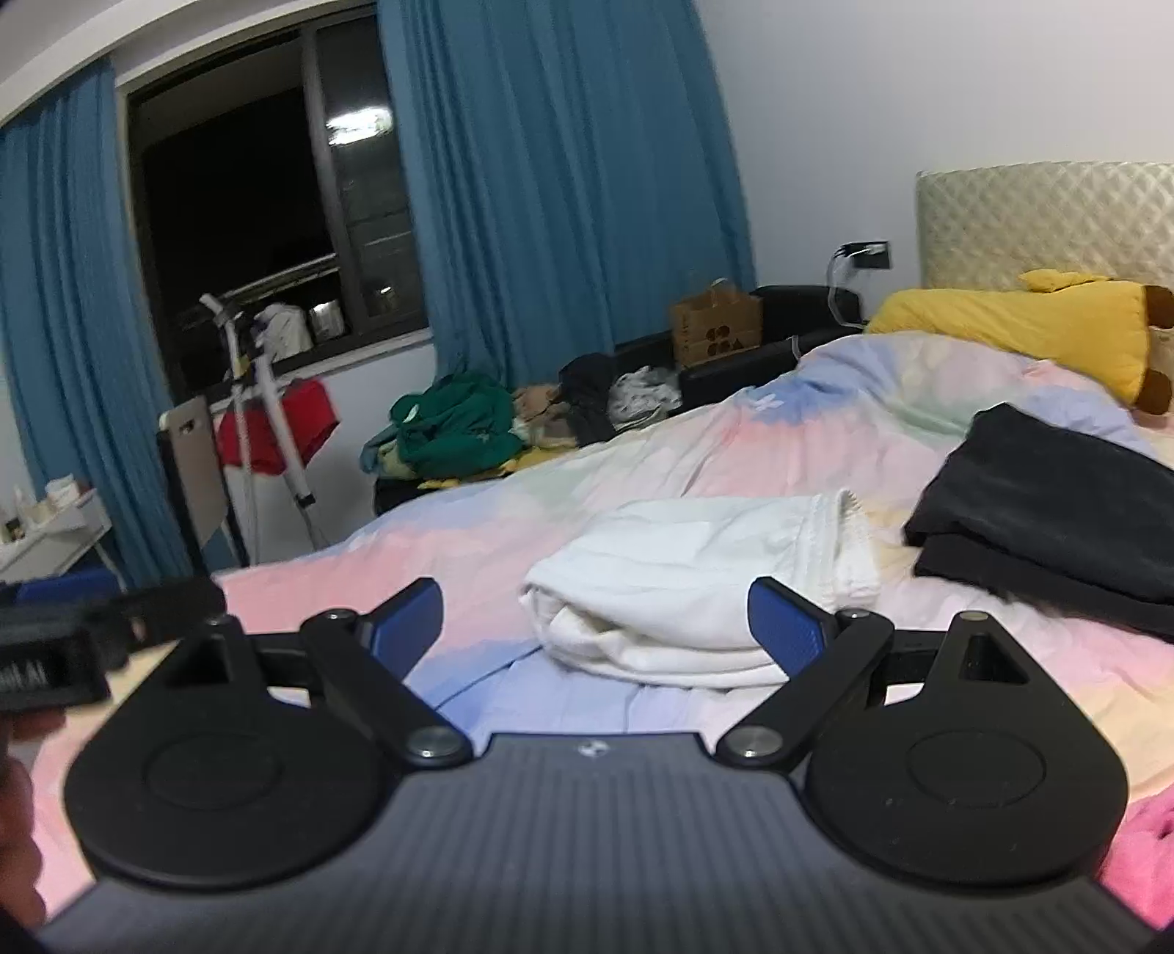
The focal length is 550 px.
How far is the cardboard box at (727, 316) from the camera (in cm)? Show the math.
Real span ≈ 35.3 cm
Edge pixels: (672, 333), (761, 306)
Apparent span = √((761 - 672)² + (333 - 306)²) = 93 px
Distance from the camera = focal length · real span / apparent span = 550 · 35.3 / 93 = 208.8 cm
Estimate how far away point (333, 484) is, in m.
1.913
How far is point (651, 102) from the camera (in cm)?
183.7
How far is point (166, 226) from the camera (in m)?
1.612
